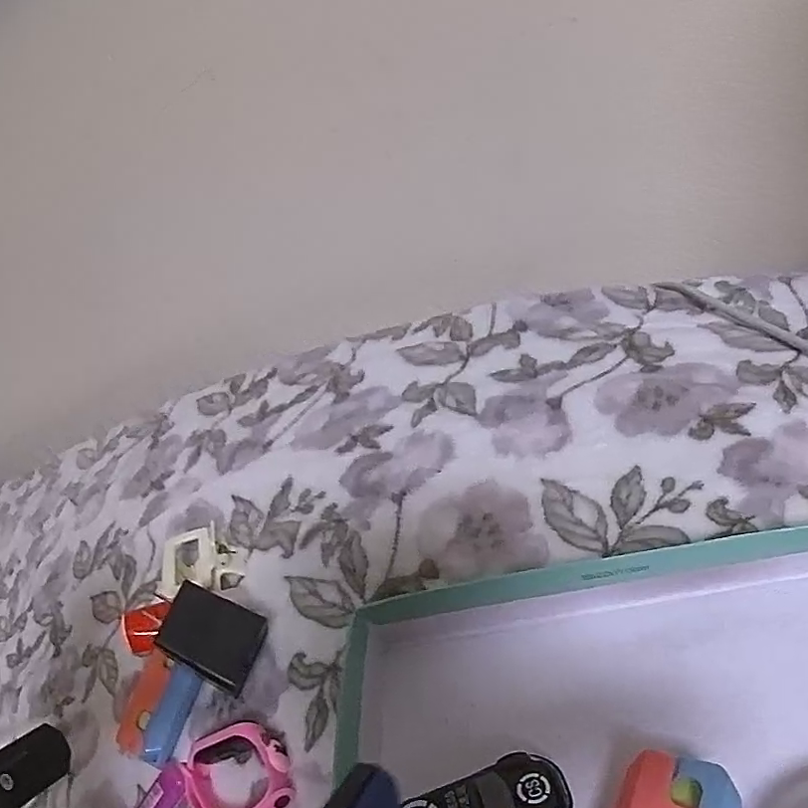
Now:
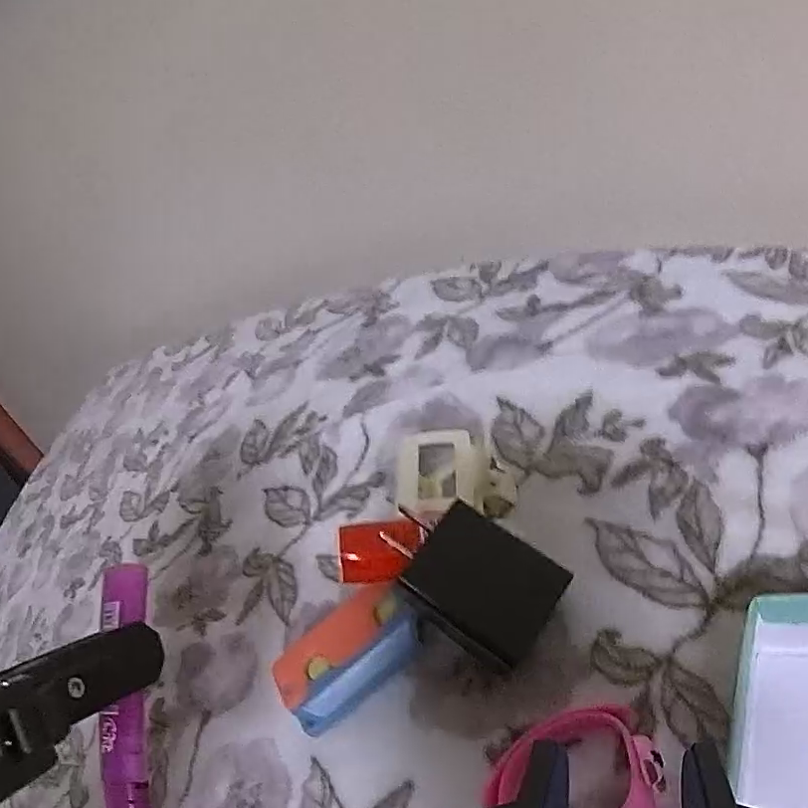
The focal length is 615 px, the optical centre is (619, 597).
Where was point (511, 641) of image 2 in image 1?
[228, 671]
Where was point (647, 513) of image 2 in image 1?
[321, 564]
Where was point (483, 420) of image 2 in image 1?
[224, 514]
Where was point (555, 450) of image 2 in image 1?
[266, 528]
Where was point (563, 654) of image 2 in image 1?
[272, 676]
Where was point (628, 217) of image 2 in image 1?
[332, 315]
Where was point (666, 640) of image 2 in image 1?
[332, 652]
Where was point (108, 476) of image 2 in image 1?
out of view
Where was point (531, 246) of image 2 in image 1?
[264, 356]
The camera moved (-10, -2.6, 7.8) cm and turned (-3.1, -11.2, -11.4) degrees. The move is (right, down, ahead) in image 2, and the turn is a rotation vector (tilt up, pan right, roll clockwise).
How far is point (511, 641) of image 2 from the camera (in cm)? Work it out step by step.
Match in image 1: (228, 671)
Lens distortion: too large to triangulate
Estimated depth ~ 20.1 cm
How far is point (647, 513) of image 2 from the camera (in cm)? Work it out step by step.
Match in image 1: (321, 564)
Lens distortion: too large to triangulate
Estimated depth ~ 24.4 cm
